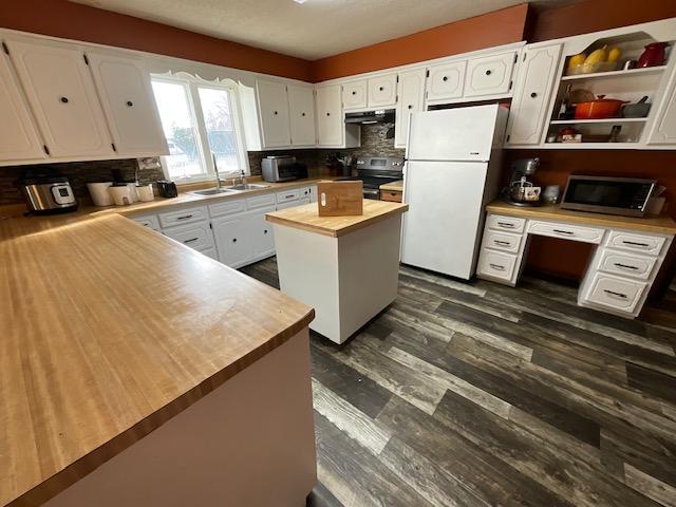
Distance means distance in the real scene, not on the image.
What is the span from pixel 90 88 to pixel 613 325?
454 cm

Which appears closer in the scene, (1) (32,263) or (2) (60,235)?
(1) (32,263)

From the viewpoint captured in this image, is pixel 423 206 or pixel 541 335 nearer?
pixel 541 335

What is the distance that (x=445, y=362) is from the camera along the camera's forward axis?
185cm

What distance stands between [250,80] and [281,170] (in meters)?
1.05

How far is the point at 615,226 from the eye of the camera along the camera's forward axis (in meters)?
2.07

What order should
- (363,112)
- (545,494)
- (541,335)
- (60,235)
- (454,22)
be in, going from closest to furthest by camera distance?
(545,494) < (60,235) < (541,335) < (454,22) < (363,112)

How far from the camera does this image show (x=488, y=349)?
6.42ft

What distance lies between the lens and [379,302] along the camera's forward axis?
225 cm

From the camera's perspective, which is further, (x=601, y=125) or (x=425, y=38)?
(x=425, y=38)

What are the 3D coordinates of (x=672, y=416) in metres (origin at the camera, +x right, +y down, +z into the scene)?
(1.79, 0.87, 1.48)

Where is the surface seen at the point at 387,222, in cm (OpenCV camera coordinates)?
(36, -23, 204)

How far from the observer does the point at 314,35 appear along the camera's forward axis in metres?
2.95

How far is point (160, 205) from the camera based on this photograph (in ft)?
8.07

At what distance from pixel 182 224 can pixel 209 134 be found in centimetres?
132

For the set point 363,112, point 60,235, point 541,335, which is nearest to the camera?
point 60,235

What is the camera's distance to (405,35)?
9.80ft

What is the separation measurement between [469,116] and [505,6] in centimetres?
99

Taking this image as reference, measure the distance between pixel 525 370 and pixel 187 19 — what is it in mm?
3905

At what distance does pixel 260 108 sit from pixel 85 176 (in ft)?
6.36

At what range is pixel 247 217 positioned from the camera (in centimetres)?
314

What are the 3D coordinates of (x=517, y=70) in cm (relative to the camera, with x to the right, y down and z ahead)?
(156, -160, 241)

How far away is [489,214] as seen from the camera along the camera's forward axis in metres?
2.61
